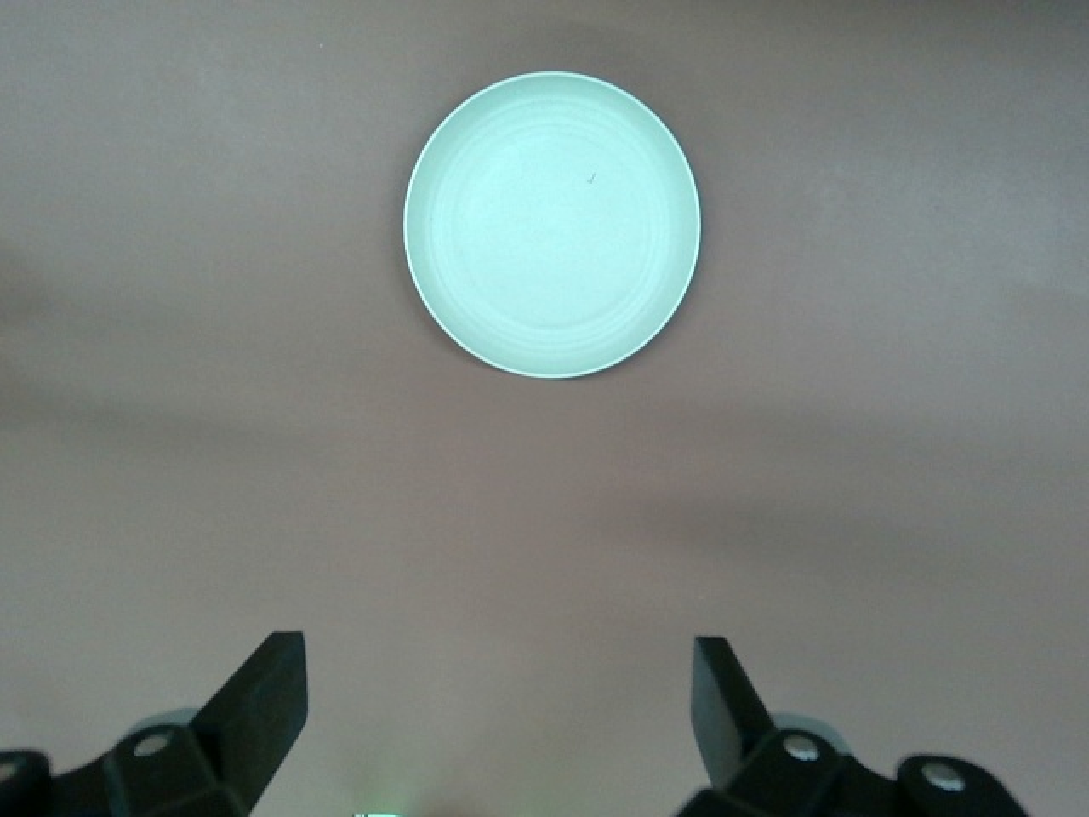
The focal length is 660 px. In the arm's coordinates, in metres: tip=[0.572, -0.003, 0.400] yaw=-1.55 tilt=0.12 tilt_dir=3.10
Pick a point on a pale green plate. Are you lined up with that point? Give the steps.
Pale green plate: pixel (552, 222)
Spot straight below the gripper: (533, 375)
Gap right in the picture: about 0.017 m
Gap up in the picture: about 0.122 m
Picture right, in the arm's axes = (cos(yaw), sin(yaw)) = (cos(-1.55), sin(-1.55)) = (0.021, -1.000)
Picture up, in the arm's axes = (-sin(yaw), cos(yaw)) = (1.000, 0.021)
Move = gap right * picture right + gap up * picture up = 0.017 * (0.021, -1.000) + 0.122 * (1.000, 0.021) = (0.122, -0.014) m
New position = tip + move = (0.572, -0.003) + (0.122, -0.014) = (0.694, -0.017) m
Length of the move = sqrt(0.122^2 + (-0.014)^2) = 0.123 m
Lined up (within 0.02 m)? 0.123 >= 0.02, so no
